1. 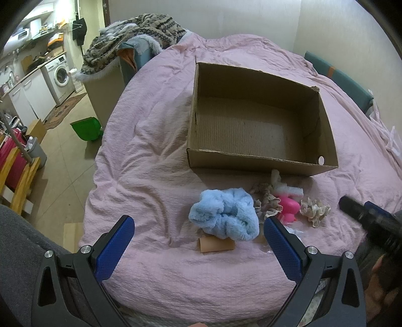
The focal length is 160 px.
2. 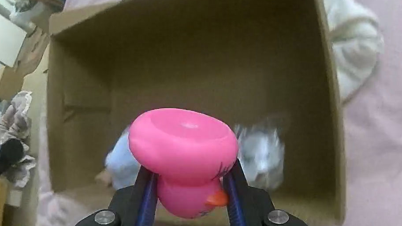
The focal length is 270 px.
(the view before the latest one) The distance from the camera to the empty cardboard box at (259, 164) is 235 mm.
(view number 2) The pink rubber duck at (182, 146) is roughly 34 mm across.
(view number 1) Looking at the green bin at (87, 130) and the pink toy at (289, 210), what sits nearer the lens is the pink toy.
